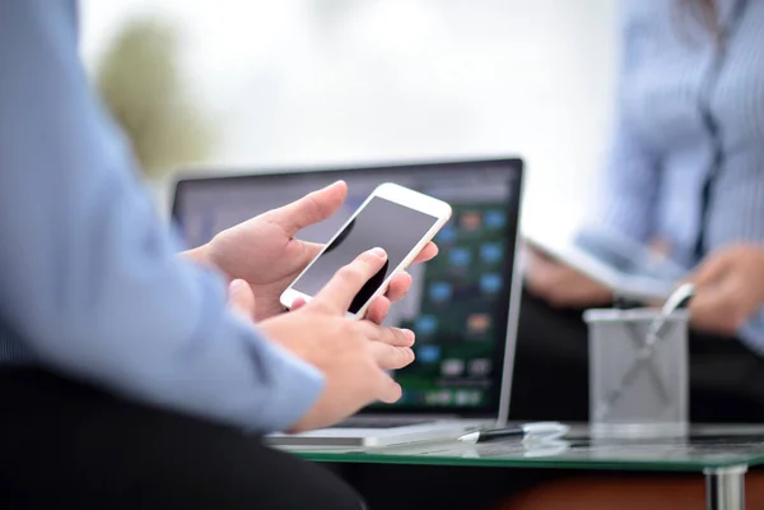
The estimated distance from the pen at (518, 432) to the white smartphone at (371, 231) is 19 cm.
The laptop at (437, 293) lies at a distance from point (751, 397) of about 31 cm.
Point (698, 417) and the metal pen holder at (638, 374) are 15 cm apart.
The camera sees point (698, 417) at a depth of 156 cm.
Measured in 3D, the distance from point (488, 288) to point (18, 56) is 70 cm.
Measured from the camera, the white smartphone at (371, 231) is 130 cm away.
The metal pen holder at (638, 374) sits 145 cm from the camera.
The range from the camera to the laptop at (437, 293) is 150 cm.
